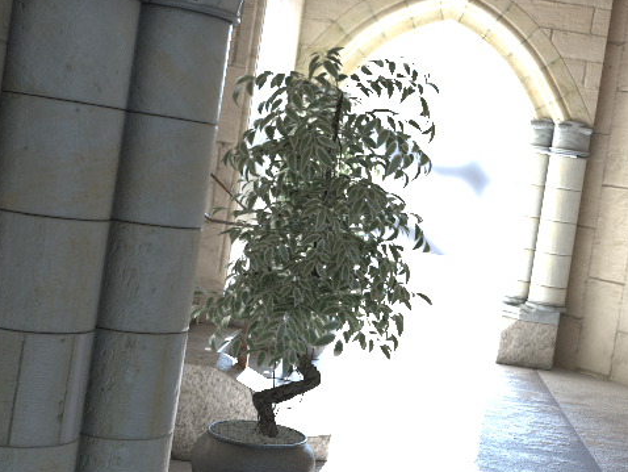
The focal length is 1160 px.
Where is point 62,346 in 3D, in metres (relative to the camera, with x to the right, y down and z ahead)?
(-0.50, 0.22, 2.42)

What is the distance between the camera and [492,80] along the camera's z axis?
32.4 feet

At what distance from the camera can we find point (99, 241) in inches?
96.8

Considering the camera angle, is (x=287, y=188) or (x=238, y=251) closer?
(x=287, y=188)

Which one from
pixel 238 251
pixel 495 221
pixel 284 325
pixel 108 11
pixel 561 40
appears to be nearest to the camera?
pixel 108 11

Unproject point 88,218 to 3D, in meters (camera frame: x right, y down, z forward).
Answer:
(-0.45, -0.04, 2.42)

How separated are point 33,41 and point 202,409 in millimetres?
2515

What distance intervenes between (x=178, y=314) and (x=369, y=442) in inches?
114

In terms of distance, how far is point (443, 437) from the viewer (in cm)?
563

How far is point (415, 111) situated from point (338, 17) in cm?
203

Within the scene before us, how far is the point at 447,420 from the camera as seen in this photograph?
237 inches

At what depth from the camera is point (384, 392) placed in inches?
258

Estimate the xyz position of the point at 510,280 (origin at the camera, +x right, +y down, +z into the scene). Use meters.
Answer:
(1.41, 0.32, 8.30)

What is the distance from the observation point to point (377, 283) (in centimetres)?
379

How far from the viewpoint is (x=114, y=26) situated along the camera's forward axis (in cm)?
239

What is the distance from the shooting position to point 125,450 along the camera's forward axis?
8.42 feet

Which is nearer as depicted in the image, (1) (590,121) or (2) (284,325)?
(2) (284,325)

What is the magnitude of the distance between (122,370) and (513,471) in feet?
9.78

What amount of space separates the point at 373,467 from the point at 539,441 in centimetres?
126

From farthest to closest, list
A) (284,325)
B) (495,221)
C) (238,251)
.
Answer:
1. (495,221)
2. (238,251)
3. (284,325)

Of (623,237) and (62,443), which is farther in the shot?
(623,237)

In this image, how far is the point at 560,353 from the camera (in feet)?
27.5

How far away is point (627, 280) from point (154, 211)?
6.01 metres
